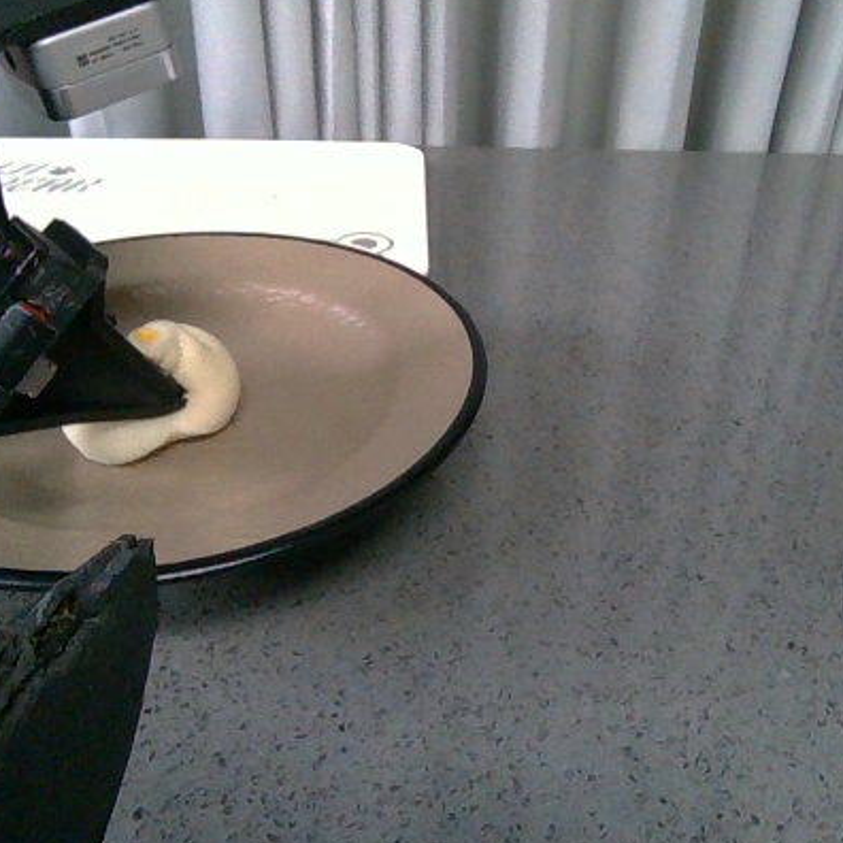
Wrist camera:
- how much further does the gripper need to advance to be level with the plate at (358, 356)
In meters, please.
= 0.218
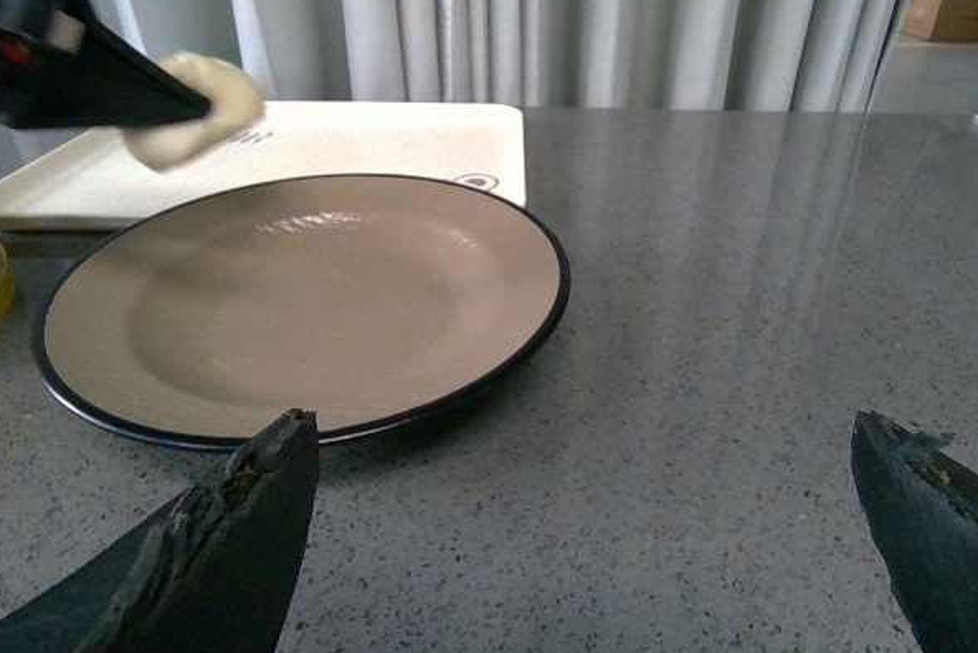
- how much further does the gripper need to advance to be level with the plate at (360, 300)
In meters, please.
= 0.210
